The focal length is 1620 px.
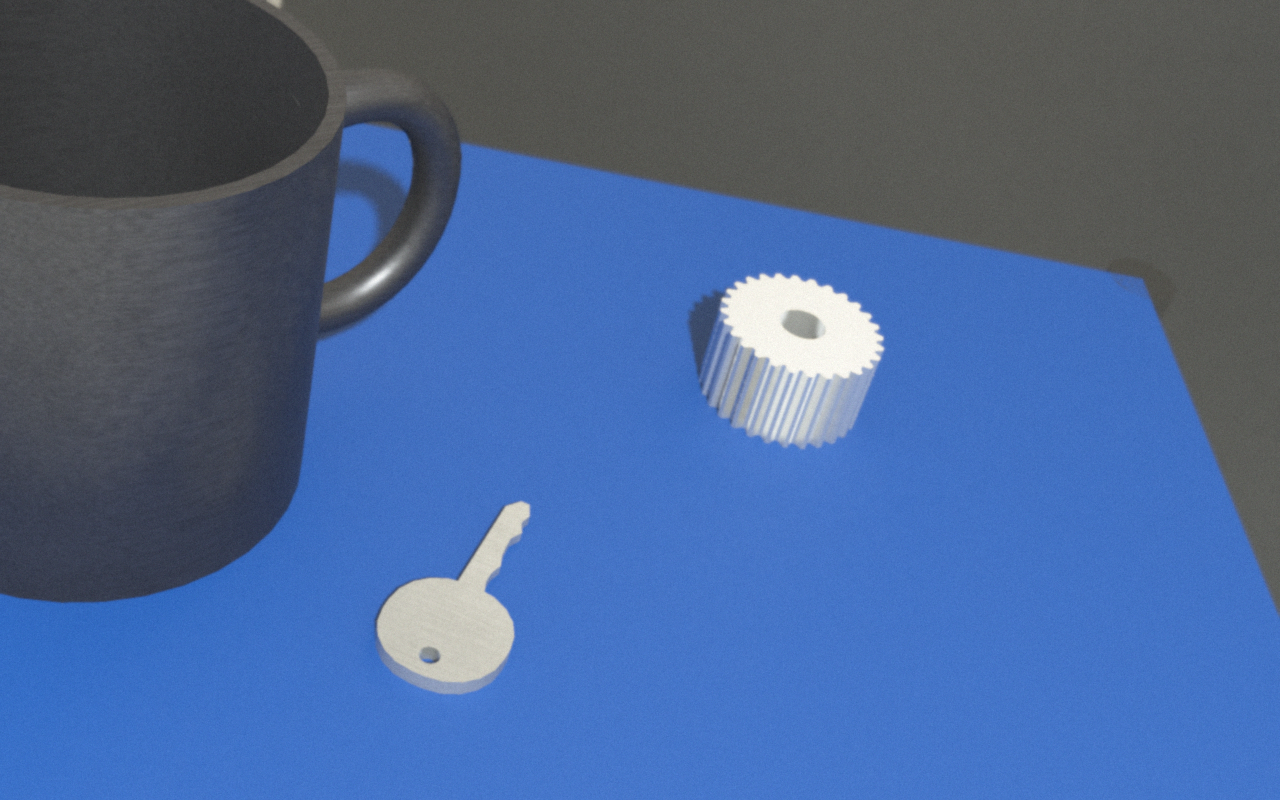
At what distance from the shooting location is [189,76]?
1.004 ft

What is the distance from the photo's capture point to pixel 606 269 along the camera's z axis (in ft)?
1.319

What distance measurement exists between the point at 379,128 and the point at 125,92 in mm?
124

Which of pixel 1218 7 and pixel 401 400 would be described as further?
pixel 1218 7

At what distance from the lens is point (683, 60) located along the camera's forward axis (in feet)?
3.349

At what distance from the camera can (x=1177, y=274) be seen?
0.760 metres

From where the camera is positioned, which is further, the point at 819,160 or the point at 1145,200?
the point at 819,160

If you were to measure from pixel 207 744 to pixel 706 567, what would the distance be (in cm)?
10.7

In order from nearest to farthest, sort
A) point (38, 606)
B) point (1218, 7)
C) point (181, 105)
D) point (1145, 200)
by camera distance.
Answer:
point (38, 606), point (181, 105), point (1218, 7), point (1145, 200)

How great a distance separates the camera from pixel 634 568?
1.061 feet

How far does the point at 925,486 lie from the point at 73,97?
197 millimetres

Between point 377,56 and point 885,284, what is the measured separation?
99.5 centimetres

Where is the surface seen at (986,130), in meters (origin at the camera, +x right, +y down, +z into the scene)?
(0.179, -0.139, 0.834)

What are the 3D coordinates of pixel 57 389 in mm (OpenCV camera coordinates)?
(-92, -2, 254)

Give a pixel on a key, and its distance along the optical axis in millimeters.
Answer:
[453,620], 298 millimeters

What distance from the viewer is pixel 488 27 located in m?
1.197

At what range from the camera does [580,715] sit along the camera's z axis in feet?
0.957

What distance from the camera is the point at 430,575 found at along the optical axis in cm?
31.0
